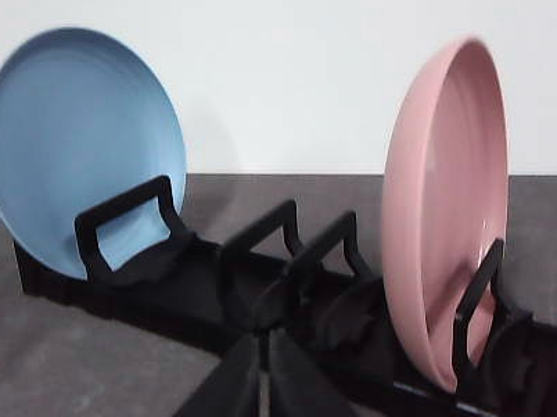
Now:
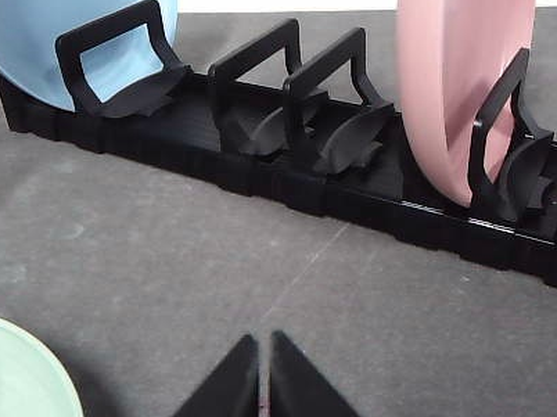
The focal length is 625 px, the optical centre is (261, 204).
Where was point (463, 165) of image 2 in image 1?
[447, 353]
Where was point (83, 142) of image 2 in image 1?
[92, 307]
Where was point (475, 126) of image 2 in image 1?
[456, 319]
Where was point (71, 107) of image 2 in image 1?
[84, 276]
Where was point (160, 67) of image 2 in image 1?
[167, 234]
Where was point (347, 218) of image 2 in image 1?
[341, 394]
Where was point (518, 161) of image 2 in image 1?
[500, 343]
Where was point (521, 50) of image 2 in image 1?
[496, 241]
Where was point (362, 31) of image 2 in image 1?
[353, 214]
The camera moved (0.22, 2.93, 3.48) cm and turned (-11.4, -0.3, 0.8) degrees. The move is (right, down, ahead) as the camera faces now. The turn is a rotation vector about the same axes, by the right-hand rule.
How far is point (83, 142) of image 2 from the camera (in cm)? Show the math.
Same point in image 1: (92, 307)
Lens distortion: small
Corrected for the turn = (92, 307) rotated by (11.4, 0.3, -0.8) degrees = (98, 184)
Shift in y = 184 - 142 = 42 px
Pixels from centre = 184 - 204 = -20 px
Depth = (focal length · move down - pixels from centre · move ahead) / shift = (625 · 2.93 - (-20) · 3.48) / 42 = (1831.25 - (-69.6)) / 42 = 1900.85 / 42 = 45.3 cm
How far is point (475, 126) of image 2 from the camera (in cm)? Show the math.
Same point in image 1: (456, 319)
Lens distortion: small
Corrected for the turn = (456, 319) rotated by (11.4, 0.3, -0.8) degrees = (457, 191)
Shift in y = 191 - 126 = 65 px
Pixels from centre = 191 - 204 = -13 px
Depth = (focal length · move down - pixels from centre · move ahead) / shift = (625 · 2.93 - (-13) · 3.48) / 65 = (1831.25 - (-45.24)) / 65 = 1876.49 / 65 = 28.9 cm
